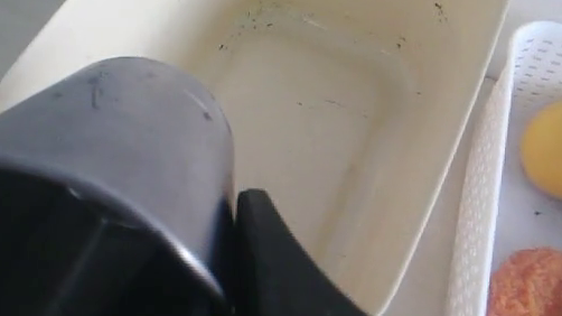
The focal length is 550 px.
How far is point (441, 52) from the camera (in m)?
0.333
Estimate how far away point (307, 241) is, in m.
0.332
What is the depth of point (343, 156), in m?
0.357
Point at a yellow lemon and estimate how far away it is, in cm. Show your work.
Location: (553, 140)
Endpoints: (552, 104), (552, 195)
Size in pixels = 195 - 104 = 91 px
Actual size ~ 5.1 cm
Depth = focal length * actual size / size in pixels = 550 * 5.1 / 91 = 30.8 cm
